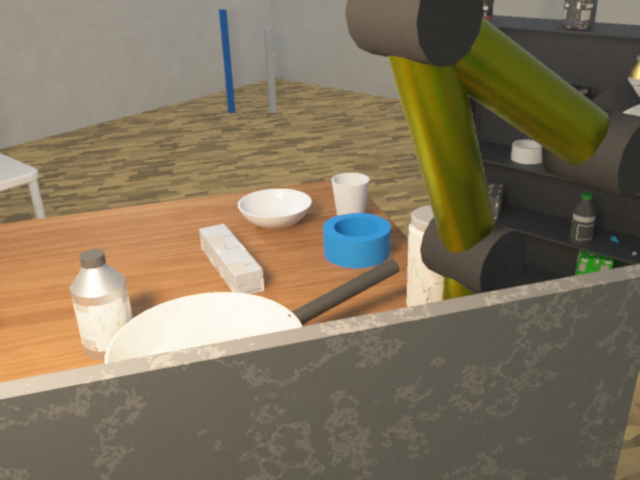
For this image, determine the depth of the bowl at pixel x=274, y=207. (Unit: millimeters) Roughly is fine. Leave out the unit. 1256
Can you tell me whether the cup at pixel x=350, y=194 or the bottle at pixel x=99, y=303 is closer to the camera? bottle
Between the bottle at pixel x=99, y=303 and the bowl at pixel x=274, y=207, how far is it? (Unit: millimeters) Roughly is fine. Leave out the unit. 502
Pixel x=229, y=260: less than 700 mm from camera? no
If you measured from the camera, would pixel x=375, y=166 or pixel x=423, y=288 be closer? pixel x=423, y=288
Need depth of pixel x=240, y=336 from the camera. (Unit: millimeters) Roughly is fine. Leave out the unit. 880
From this vantage point, how far off is pixel x=466, y=268? (Unit: millimeters) Roughly is fine. Leave out the unit. 673
